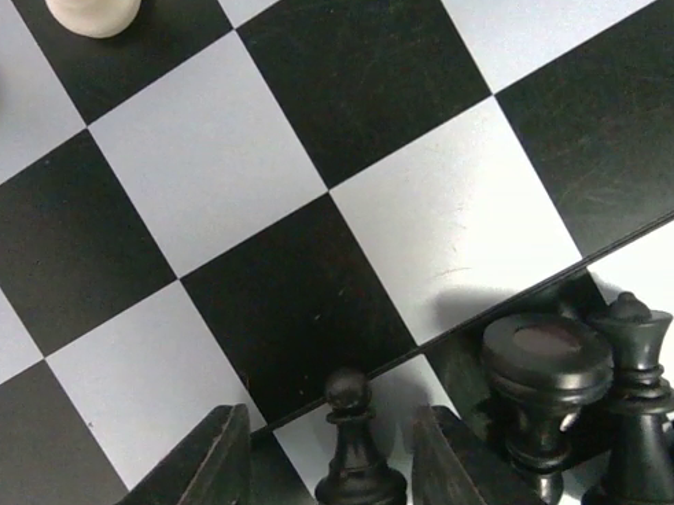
Question: Would the standing black pawn located at (358, 463) be more than 5 cm from the camera in this shot?
Answer: Yes

Question: What's the distance to point (180, 117) from the camera position in centimeters? Tell me briefly.
Answer: The image puts point (180, 117) at a depth of 9.2 cm.

Question: How far does the camera sit from point (67, 500) in centimeters? Use a full sentence.
Answer: Seen from the camera, point (67, 500) lies at a depth of 10.5 cm.

Question: Find the distance between point (608, 401) and the camera. In centimeters, please. Tell me briefly.
Answer: The z-distance from the camera to point (608, 401) is 8.5 cm.

Question: What's the range from the camera to point (35, 475) in centimeters? Tell me briefly.
Answer: The z-distance from the camera to point (35, 475) is 10.5 cm.

Question: Compute the depth of point (446, 271) in camera coordinates. In centimeters, please. Tell me briefly.
Answer: Point (446, 271) has a depth from the camera of 9.3 cm.

